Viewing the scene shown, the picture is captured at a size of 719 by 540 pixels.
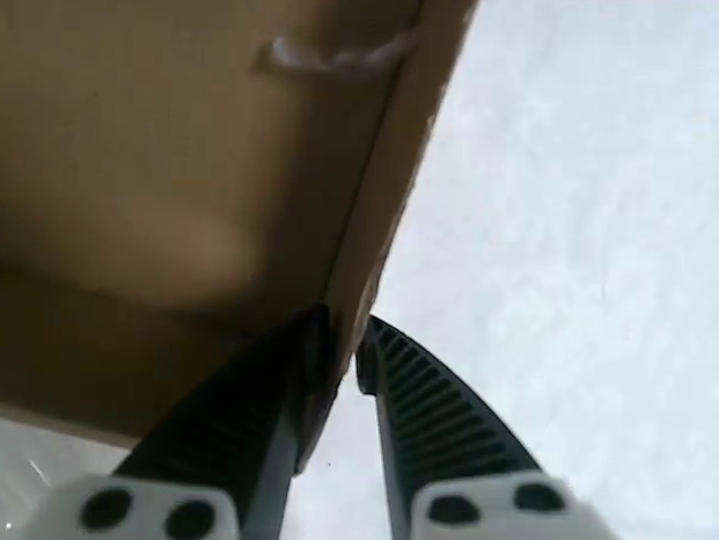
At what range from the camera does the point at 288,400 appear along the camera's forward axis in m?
0.102

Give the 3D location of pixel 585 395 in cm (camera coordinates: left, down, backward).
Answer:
(-7.1, 3.9, -16.3)

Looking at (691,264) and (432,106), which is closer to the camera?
(432,106)

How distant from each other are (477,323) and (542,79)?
71 millimetres

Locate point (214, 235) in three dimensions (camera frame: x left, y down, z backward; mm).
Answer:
(42, -10, -151)

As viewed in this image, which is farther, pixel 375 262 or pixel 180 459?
pixel 375 262

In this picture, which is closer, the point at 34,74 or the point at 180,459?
the point at 180,459

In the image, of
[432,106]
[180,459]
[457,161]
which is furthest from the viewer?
[457,161]

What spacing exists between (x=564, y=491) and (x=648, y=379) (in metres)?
0.102

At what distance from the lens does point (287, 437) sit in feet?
0.337

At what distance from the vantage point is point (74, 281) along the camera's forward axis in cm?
15.7

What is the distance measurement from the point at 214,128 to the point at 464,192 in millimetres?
71

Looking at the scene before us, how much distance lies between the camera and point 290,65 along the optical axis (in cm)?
13.7

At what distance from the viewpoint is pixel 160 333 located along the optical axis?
15.0cm

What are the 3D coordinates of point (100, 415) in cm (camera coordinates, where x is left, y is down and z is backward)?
(5.9, 3.3, -12.0)

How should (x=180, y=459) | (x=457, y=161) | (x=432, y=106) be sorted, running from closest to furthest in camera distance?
(x=180, y=459) → (x=432, y=106) → (x=457, y=161)

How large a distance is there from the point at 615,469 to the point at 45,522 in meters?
0.164

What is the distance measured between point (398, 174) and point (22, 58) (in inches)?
4.09

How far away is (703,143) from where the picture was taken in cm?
14.0

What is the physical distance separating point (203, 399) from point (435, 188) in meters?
0.085

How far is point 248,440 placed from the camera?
0.295 feet

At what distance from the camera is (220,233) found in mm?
151

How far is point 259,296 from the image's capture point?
0.156m
